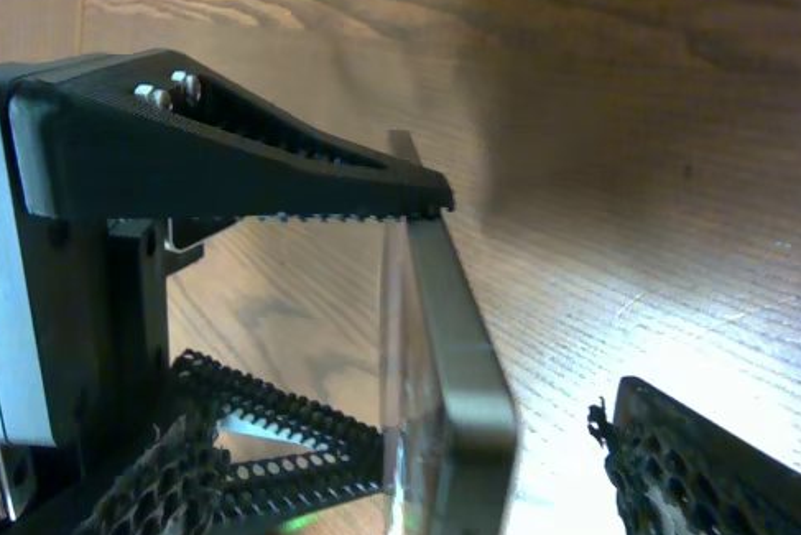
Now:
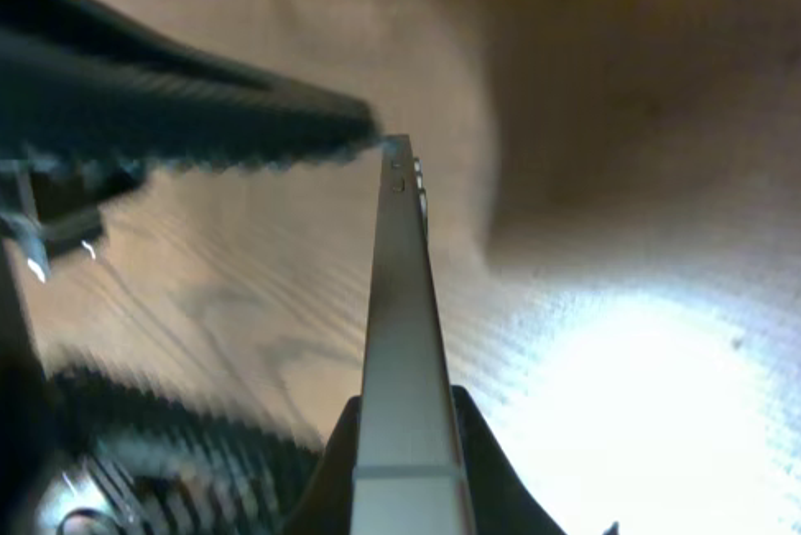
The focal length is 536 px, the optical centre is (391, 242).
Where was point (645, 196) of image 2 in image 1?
[675, 251]
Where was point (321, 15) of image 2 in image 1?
[386, 61]
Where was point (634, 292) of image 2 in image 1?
[659, 339]
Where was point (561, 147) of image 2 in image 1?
[599, 199]
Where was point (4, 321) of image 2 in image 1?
moved
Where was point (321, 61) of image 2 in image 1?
[383, 102]
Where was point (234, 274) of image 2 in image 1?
[288, 288]
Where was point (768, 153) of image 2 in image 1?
[792, 222]
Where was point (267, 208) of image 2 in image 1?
[323, 231]
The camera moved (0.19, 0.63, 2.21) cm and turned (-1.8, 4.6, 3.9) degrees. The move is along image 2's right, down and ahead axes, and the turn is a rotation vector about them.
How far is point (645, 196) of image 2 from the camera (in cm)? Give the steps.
In image 1: (675, 251)
Lens distortion: small
Without the rotation = (675, 251) rotated by (1.8, -4.6, -3.9) degrees = (622, 217)
Shift in x = 622 - 645 = -23 px
Pixels from centre = 622 - 391 = 231 px
Depth = (focal length × move right - pixels from centre × move ahead) / shift = (536 × 0.19 - 231 × 2.21) / (-23) = (101.84 - 510.51) / (-23) = -408.67 / (-23) = 17.8 cm
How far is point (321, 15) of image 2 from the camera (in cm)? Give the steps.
In image 1: (386, 61)
Lens distortion: small
Without the rotation = (386, 61) rotated by (1.8, -4.6, -3.9) degrees = (329, 43)
Shift in y = 43 - 15 = 28 px
Pixels from centre = 43 - 242 = -199 px
Depth = (focal length × move down - pixels from centre × move ahead) / shift = (536 × 0.63 - (-199) × 2.21) / 28 = (337.68 - (-439.79)) / 28 = 777.47 / 28 = 27.8 cm
